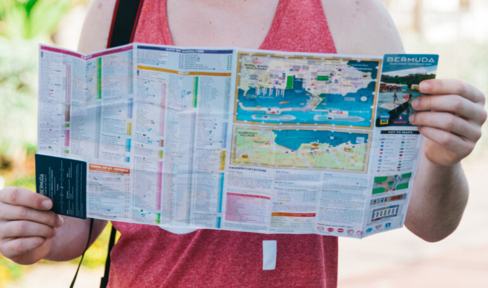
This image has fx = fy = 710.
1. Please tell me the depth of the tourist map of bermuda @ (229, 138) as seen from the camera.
87.8 cm
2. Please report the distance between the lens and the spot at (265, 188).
89.1 cm
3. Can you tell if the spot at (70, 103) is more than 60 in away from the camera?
no
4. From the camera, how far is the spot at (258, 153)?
88.2 cm
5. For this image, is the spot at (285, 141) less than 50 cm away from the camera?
no
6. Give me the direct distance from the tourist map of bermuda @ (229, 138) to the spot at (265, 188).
7.8 cm
